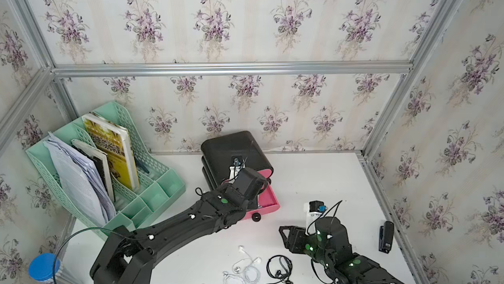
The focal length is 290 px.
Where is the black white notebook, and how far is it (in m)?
(102, 159), 0.924 m
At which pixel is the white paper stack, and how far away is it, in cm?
(79, 174), 77.6 cm
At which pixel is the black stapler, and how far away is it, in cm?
(386, 231), 95.6 cm
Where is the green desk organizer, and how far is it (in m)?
(95, 161), 0.929 m
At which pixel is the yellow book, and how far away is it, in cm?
(114, 140), 92.8 cm
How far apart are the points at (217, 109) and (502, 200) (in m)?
0.870
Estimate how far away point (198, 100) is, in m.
1.087
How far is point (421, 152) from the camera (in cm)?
97.7
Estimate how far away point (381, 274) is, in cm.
58.4
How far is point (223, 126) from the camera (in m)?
1.180
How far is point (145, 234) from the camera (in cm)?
50.5
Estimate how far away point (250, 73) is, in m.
1.004
